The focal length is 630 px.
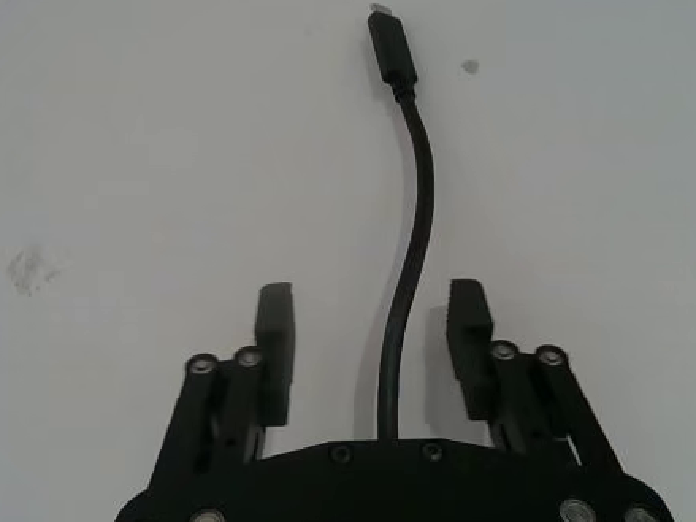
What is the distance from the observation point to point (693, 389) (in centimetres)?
16.5

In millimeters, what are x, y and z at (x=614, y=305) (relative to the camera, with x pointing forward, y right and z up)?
(179, 77, -13)

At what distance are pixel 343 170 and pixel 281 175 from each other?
0.082 feet

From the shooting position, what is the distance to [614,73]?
0.668 ft

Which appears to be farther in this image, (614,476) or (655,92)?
(655,92)

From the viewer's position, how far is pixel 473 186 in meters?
0.21

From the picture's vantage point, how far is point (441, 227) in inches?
8.03

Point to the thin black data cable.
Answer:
(428, 202)

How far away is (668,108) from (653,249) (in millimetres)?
47

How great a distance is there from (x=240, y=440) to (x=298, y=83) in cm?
16.0

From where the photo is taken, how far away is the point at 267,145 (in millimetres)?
243

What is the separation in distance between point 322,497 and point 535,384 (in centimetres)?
6.5

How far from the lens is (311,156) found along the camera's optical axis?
0.23 metres

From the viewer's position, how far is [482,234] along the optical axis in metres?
0.20

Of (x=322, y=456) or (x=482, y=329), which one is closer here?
(x=322, y=456)

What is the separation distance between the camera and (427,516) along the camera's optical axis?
0.329 feet

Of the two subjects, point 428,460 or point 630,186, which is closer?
point 428,460

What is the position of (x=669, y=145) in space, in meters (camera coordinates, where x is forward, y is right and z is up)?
(0.190, 0.098, 0.035)
